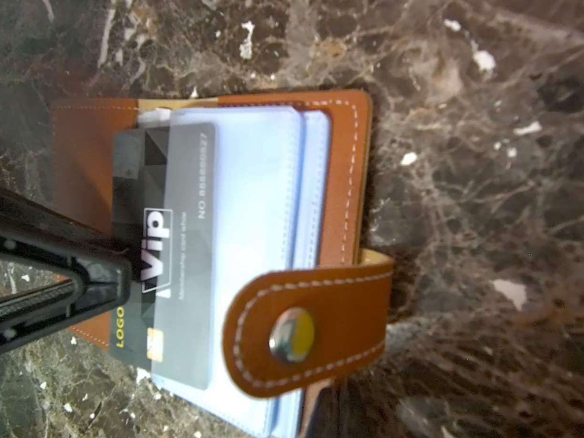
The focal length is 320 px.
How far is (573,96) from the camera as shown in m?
0.07

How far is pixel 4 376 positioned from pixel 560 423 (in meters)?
0.29

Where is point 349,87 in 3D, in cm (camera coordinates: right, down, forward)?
(1.8, -3.7, 9.6)

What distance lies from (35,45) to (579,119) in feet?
0.86

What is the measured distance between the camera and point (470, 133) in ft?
0.25

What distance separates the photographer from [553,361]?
0.219 ft

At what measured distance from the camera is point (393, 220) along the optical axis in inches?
3.47

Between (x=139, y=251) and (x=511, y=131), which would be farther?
(x=139, y=251)

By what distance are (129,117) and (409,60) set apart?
0.391ft

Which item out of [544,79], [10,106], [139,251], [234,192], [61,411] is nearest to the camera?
[544,79]

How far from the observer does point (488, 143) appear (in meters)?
0.07

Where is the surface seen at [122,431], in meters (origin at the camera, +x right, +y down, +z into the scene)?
(-0.076, 0.092, 0.159)

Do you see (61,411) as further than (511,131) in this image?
Yes

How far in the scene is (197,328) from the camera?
4.51 inches

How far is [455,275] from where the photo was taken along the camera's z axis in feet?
0.26

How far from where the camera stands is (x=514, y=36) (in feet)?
0.23

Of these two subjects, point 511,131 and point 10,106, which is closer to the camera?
point 511,131

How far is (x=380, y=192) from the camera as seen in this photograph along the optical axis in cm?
9.0

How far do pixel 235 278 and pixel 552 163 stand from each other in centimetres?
9.1

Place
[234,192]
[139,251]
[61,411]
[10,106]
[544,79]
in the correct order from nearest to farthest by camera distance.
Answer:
[544,79], [234,192], [139,251], [61,411], [10,106]

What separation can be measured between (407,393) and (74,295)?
11.1 centimetres

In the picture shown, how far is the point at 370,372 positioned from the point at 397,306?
21mm

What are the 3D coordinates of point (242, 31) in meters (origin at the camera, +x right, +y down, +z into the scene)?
(-0.017, -0.063, 0.120)
